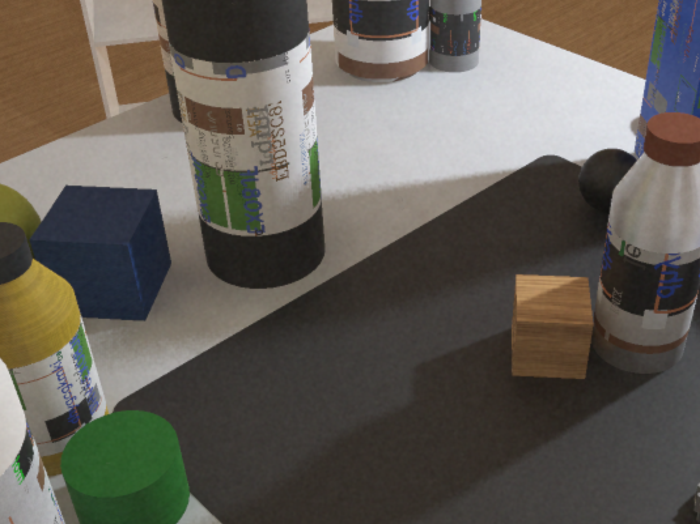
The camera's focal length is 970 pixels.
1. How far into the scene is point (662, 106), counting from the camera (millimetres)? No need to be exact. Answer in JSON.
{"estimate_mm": 651}
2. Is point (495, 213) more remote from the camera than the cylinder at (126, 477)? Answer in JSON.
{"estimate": true}
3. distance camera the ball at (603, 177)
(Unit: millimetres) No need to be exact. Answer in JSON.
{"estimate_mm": 622}
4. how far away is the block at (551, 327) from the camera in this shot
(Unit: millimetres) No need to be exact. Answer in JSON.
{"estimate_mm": 505}
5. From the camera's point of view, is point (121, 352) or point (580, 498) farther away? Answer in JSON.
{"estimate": "point (121, 352)"}
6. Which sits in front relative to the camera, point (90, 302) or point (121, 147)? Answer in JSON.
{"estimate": "point (90, 302)"}
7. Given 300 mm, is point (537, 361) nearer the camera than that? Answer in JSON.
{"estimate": false}
